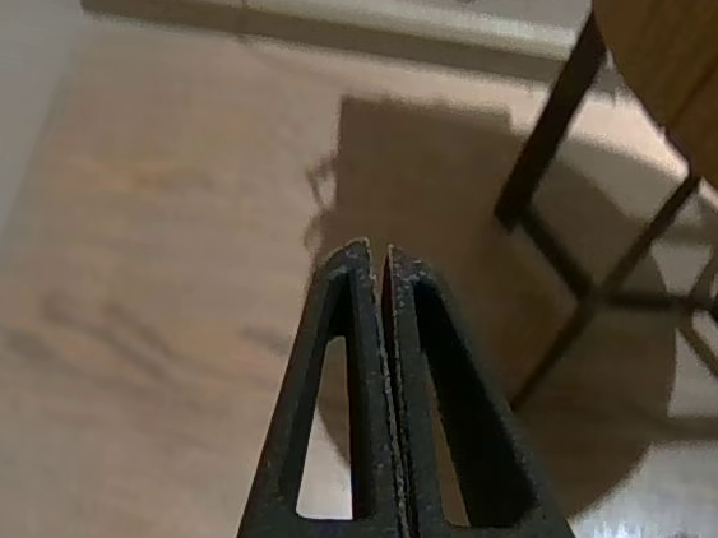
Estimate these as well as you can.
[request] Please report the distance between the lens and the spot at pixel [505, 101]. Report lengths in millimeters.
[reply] Around 1133 millimeters.
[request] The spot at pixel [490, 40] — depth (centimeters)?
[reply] The spot at pixel [490, 40] sits about 110.0 centimeters away.
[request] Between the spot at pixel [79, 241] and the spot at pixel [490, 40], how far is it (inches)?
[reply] 23.0 inches or so.
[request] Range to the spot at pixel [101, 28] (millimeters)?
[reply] Looks like 1117 millimeters.
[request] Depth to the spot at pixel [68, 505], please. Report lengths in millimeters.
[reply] That's 808 millimeters.
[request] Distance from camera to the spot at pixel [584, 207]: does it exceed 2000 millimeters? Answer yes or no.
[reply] No
